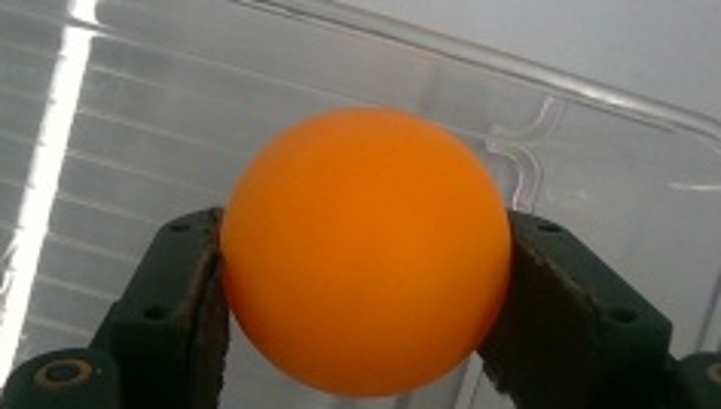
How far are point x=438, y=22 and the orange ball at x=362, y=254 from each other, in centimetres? 10.3 centimetres
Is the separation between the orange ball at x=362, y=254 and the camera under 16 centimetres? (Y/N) Y
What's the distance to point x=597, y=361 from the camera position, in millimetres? 71 millimetres
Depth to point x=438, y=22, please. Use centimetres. 16.0 centimetres
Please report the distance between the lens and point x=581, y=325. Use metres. 0.074 metres
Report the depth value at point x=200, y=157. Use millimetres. 157 millimetres
